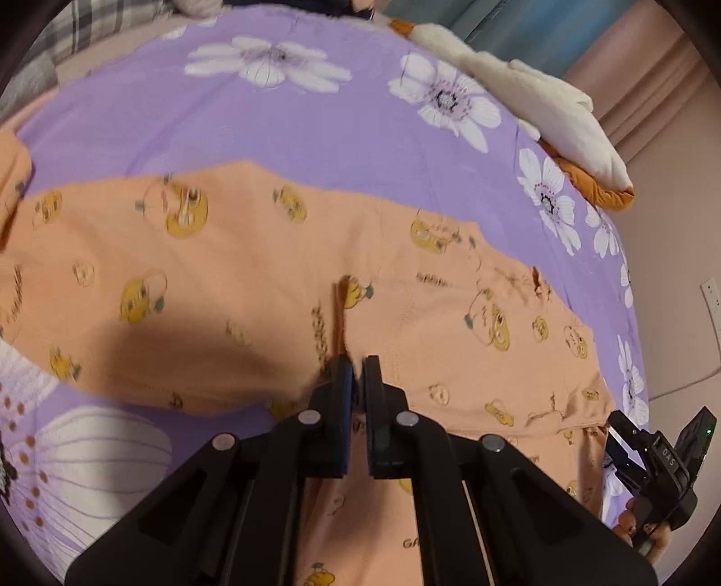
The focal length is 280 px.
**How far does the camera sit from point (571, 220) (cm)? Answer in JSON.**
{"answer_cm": 49.4}

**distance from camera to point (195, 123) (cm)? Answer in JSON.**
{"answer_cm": 15.6}

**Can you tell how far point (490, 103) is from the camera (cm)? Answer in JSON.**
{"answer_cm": 41.4}

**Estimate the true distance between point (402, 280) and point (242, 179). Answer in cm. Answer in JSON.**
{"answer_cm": 11.1}

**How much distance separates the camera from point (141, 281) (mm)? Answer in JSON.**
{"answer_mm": 86}

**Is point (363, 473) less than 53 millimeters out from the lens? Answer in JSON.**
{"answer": false}

